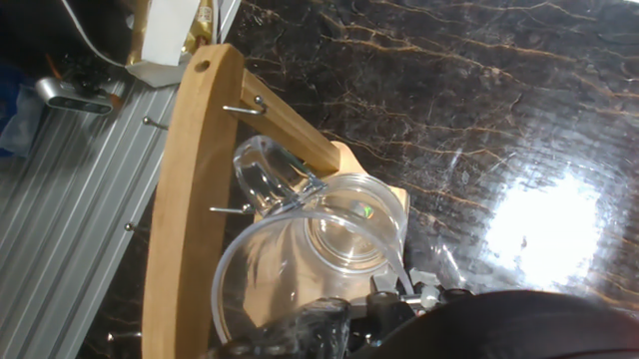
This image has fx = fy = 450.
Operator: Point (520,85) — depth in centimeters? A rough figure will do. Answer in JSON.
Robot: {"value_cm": 40}
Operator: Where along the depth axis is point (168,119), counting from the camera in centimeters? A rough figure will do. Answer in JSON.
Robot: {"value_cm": 53}
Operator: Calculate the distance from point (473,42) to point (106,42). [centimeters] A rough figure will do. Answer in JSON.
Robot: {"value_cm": 39}
